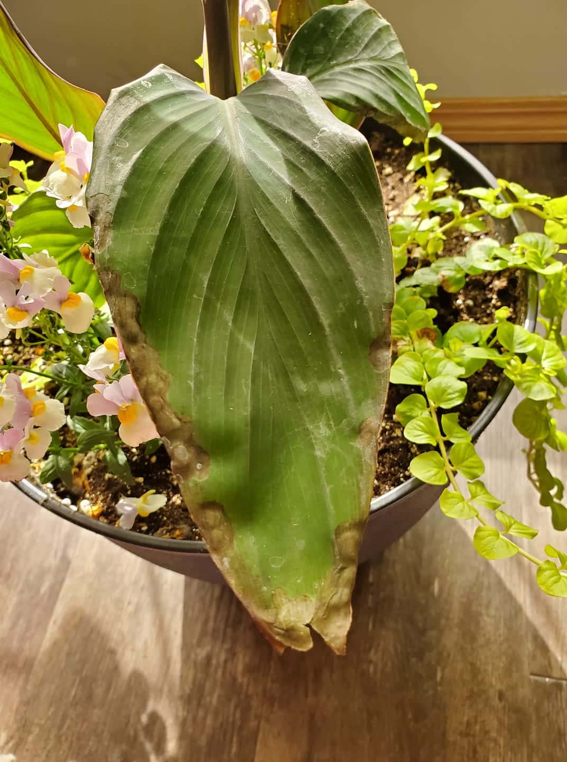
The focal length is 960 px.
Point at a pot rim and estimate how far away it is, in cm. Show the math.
Pixel: (380, 500)
Edges: (109, 538), (536, 280)
Apparent span = √((536 − 109)² + (538 − 280)²) = 499 px
True span ≈ 25.0 cm
Depth = focal length × true span ÷ apparent span = 960 × 25.0 ÷ 499 = 48.1 cm
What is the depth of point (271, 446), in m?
0.353
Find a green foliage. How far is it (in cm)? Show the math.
Pixel: (256, 322)
Edges: (188, 80), (306, 647)
Apparent span = √((306 − 188)² + (647 − 80)²) = 579 px
True span ≈ 21.7 cm
Depth = focal length × true span ÷ apparent span = 960 × 21.7 ÷ 579 = 36.0 cm
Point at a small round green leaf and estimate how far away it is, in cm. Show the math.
Pixel: (515, 526)
Edges: (495, 514), (535, 536)
Apparent span = √((535 − 495)² + (536 − 514)²) = 46 px
True span ≈ 2.2 cm
Depth = focal length × true span ÷ apparent span = 960 × 2.2 ÷ 46 = 45.9 cm
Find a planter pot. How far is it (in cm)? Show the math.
Pixel: (383, 507)
Edges: (165, 568), (535, 282)
Apparent span = √((535 − 165)² + (568 − 282)²) = 468 px
True span ≈ 24.3 cm
Depth = focal length × true span ÷ apparent span = 960 × 24.3 ÷ 468 = 49.8 cm
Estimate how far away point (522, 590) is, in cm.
61.7
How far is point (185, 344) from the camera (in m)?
0.358
